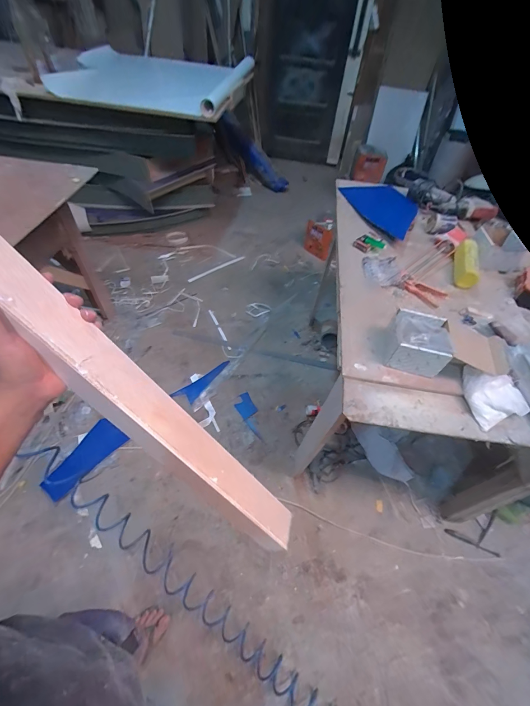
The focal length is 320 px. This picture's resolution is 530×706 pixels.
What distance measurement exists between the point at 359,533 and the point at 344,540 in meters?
0.068

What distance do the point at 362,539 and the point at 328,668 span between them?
405 millimetres

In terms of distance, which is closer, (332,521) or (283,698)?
(283,698)

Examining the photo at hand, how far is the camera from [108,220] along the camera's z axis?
2.211m

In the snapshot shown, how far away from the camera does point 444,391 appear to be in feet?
2.420

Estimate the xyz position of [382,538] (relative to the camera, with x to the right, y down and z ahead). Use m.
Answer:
(0.466, 0.737, 1.254)

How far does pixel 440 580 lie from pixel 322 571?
1.440ft

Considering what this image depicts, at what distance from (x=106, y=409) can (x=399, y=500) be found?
138.6 centimetres

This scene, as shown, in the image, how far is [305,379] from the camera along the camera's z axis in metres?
1.701

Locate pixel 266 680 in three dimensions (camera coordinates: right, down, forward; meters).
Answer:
(0.004, 1.005, 0.968)

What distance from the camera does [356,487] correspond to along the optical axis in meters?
1.357

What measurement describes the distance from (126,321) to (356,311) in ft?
4.825

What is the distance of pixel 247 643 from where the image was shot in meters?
0.974

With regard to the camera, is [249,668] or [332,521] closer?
[249,668]

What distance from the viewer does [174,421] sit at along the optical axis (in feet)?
1.585

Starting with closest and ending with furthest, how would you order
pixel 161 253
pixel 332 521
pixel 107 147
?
pixel 332 521, pixel 107 147, pixel 161 253

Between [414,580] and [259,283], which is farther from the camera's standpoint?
[259,283]

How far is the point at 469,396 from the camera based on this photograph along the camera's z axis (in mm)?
718

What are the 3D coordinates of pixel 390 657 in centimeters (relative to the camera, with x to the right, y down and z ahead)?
(41.4, 100.3, 104.0)

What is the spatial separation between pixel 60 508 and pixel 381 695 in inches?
50.50

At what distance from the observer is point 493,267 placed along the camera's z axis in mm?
1027

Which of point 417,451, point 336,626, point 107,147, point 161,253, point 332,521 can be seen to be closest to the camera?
point 336,626

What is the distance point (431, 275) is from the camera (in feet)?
3.279
